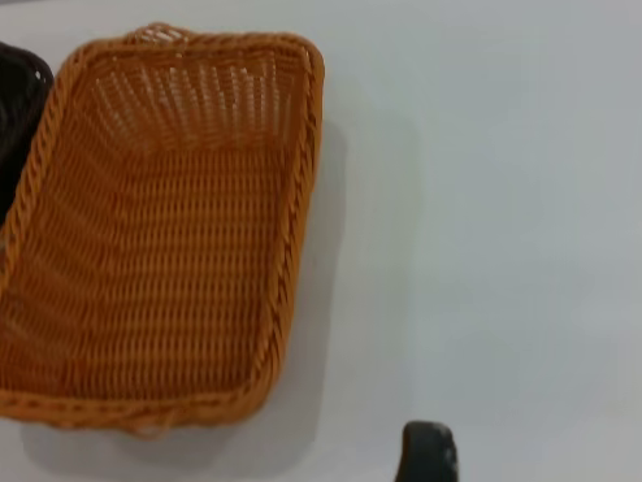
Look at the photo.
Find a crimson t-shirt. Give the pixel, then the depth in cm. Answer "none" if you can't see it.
none
Let me know the depth of the spot at [333, 48]. Report lengths in cm. Tell me briefly.
Around 70.1 centimetres.
What's the z-distance of the brown basket at [148, 230] from the camera? Report lengths in cm. Tell me briefly. Answer "none" if you can't see it.
About 60.8 centimetres from the camera.
